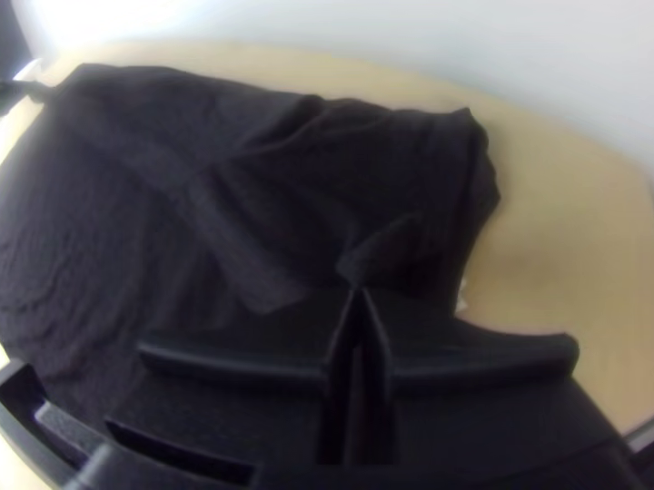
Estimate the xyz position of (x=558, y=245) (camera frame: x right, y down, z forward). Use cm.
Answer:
(20.3, 0.6, 22.2)

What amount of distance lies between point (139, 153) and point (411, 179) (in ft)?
0.838

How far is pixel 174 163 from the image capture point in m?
0.247

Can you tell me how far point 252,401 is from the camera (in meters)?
0.040

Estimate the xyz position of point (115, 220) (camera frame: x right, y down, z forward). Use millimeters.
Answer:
(-197, -16, 241)

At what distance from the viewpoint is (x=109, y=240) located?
0.236 metres

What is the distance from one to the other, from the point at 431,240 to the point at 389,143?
0.291 feet

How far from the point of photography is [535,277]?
0.212 m

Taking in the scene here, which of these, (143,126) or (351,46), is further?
(351,46)

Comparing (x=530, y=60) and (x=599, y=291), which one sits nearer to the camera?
(x=599, y=291)

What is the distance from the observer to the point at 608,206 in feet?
0.776

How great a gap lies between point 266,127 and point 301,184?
0.062 metres

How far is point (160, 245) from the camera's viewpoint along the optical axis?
225 mm

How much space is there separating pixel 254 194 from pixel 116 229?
145mm

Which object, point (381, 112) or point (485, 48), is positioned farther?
point (485, 48)

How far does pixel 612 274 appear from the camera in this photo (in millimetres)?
205

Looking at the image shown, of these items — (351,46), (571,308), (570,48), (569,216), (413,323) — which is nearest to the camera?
(413,323)

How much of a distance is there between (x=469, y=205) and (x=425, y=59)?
0.305 meters

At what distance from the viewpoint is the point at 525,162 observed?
0.857 ft

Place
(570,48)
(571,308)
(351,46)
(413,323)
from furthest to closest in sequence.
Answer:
(351,46) → (570,48) → (571,308) → (413,323)

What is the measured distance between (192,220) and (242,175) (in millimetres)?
54

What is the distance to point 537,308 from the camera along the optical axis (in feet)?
0.659

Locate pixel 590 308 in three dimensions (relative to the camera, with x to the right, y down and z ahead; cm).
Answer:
(22.4, 6.5, 19.5)
